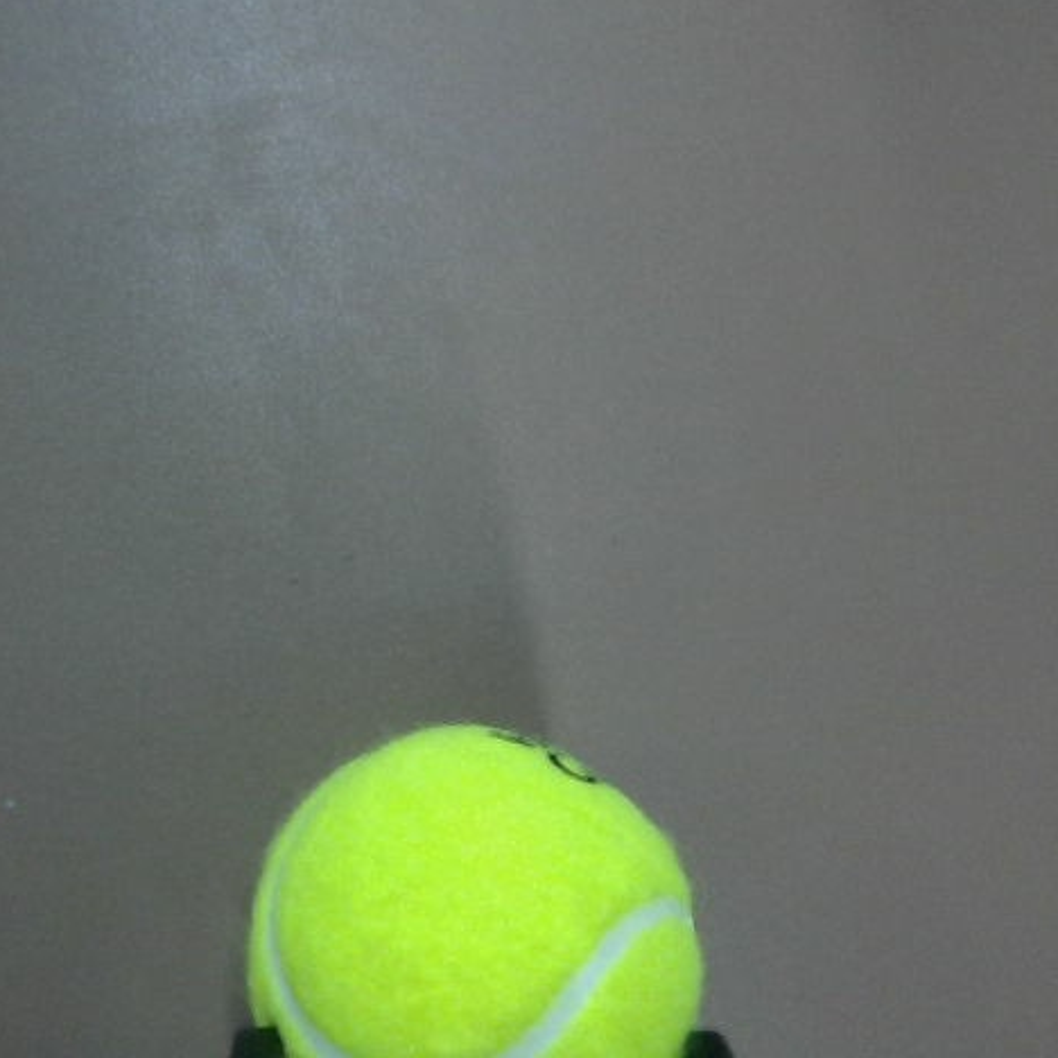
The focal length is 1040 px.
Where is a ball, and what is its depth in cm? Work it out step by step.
Pixel: (466, 898)
Edge pixels: (256, 890), (688, 890)
Apparent size = 688 - 256 = 432 px
Actual size ~ 6.6 cm
Distance = focal length * actual size / apparent size = 1040 * 6.6 / 432 = 15.9 cm
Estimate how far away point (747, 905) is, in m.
0.208
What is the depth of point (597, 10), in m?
0.228
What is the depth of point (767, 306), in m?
0.226
